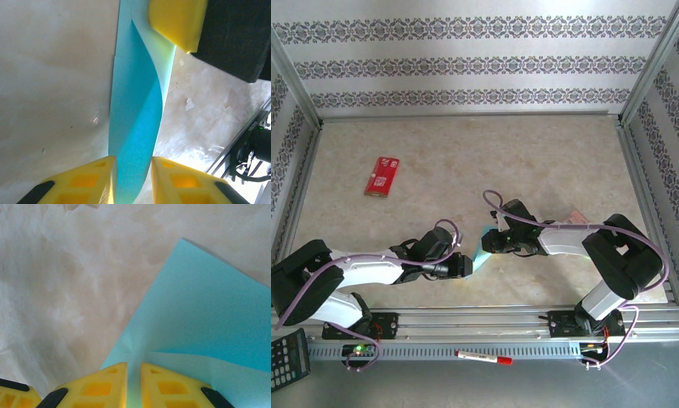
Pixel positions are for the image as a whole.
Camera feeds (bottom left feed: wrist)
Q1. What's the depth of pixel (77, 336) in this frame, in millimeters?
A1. 126 millimeters.

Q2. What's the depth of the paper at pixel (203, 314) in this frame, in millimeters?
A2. 73 millimeters.

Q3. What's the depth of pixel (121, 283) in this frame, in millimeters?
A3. 98 millimeters.

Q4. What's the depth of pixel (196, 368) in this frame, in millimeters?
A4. 77 millimeters.

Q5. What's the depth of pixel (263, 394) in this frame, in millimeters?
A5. 63 millimeters.

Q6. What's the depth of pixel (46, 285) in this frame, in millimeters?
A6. 147 millimeters.

